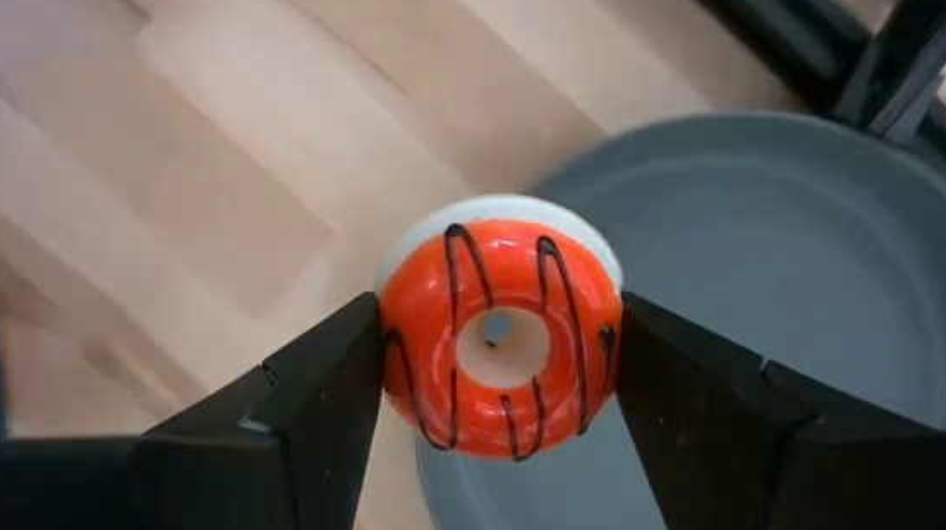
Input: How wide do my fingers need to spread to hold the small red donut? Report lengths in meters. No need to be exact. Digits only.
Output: 0.04
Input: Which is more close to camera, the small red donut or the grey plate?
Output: small red donut
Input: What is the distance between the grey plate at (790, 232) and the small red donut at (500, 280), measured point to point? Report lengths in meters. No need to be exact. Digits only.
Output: 0.14
